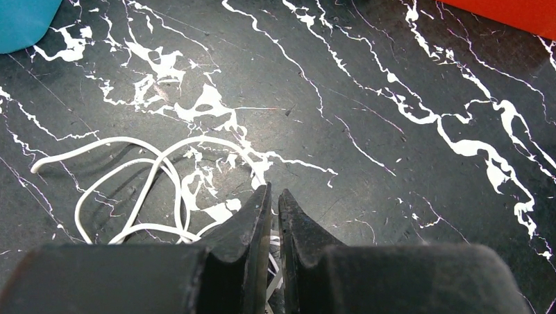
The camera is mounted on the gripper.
distance to the surface at (21, 193) minus distance to the surface at (257, 236)	5.5 centimeters
farther from viewpoint the surface at (45, 186) vs the surface at (403, 140)	the surface at (403, 140)
proximity winner the surface at (226, 237) vs the surface at (391, 225)	the surface at (226, 237)
estimated 3D distance, the surface at (257, 236) to the surface at (21, 193)	13.6 centimeters
